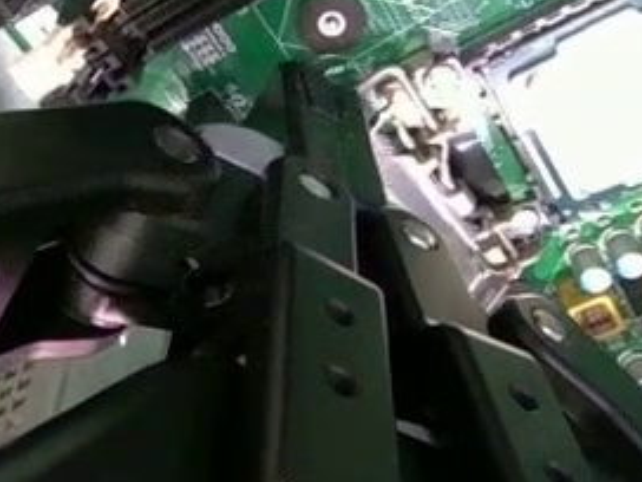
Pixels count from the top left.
The depth of the spot at pixel (x=237, y=135) is 133 mm.
In terms of distance to the camera, between the spot at pixel (x=8, y=62) and the spot at pixel (x=277, y=119) the larger belongs to the spot at pixel (x=8, y=62).
The distance separating the spot at pixel (x=237, y=135) and the spot at pixel (x=277, y=119) is roughly 13 mm.
The distance between the lens and the spot at pixel (x=154, y=93) is 168 mm.
The distance between the lens and the spot at pixel (x=475, y=72) is 163 mm.
